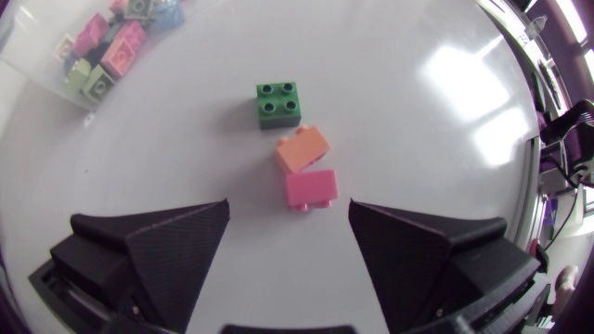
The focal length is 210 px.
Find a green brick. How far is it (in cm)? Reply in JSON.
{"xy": [279, 108], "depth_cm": 15.3}
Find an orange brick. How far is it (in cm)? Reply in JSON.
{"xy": [302, 149], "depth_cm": 13.5}
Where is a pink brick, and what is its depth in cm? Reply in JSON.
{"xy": [312, 188], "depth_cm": 12.8}
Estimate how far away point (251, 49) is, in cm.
19.0
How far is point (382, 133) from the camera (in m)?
0.176
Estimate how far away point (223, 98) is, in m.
0.174
